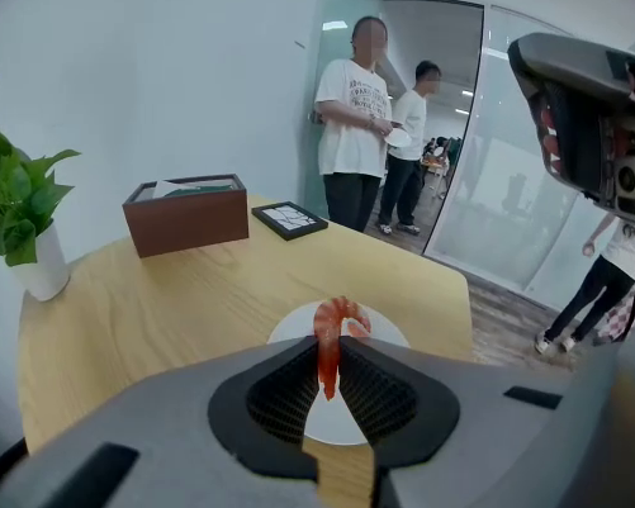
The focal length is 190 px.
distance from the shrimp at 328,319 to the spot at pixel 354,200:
38 in.
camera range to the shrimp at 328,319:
5 in.
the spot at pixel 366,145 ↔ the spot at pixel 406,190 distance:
47 in.
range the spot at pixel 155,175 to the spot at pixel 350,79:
38 in.
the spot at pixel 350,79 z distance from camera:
29 in.
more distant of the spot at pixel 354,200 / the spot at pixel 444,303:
The spot at pixel 354,200.
